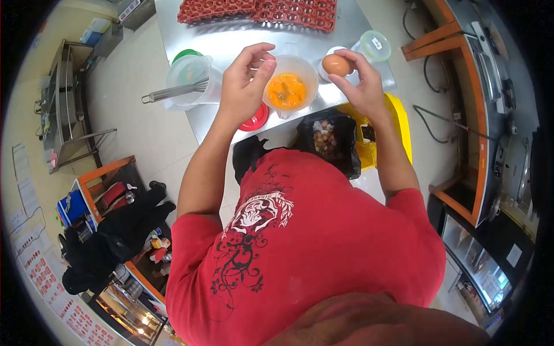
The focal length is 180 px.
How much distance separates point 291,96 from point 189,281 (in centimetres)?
51.1

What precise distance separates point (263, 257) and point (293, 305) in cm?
7.0

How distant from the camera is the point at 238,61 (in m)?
0.220

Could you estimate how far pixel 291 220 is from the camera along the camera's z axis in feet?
0.789

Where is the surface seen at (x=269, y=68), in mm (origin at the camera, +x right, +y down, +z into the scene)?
(-5, -144, 219)

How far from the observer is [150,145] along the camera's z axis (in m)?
1.468

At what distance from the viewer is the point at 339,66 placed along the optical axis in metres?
0.261

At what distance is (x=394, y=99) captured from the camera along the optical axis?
500 millimetres

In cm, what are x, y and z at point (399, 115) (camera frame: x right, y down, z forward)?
(44.7, -20.0, 48.9)

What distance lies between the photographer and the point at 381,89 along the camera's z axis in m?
0.251

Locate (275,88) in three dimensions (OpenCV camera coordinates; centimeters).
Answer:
(0.6, -24.6, 49.1)

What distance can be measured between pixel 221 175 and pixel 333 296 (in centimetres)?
29.6

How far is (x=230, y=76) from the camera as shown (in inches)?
8.96

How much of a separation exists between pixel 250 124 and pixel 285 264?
0.508 meters

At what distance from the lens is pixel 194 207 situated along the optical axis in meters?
0.329

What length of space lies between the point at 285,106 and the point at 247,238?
0.402m

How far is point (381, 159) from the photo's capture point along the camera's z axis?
36.5 cm
